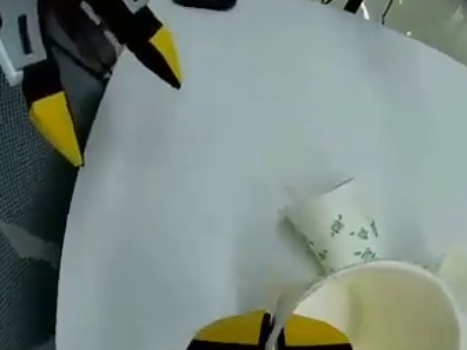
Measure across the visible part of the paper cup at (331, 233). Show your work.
Actual size: about 5.9 cm
Opposite edges: (307, 244), (372, 216)
Apparent size = sqrt((372 - 307)^2 + (244 - 216)^2) = 71 px
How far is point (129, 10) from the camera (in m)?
0.16
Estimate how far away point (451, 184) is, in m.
0.36
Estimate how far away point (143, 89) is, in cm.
29.0
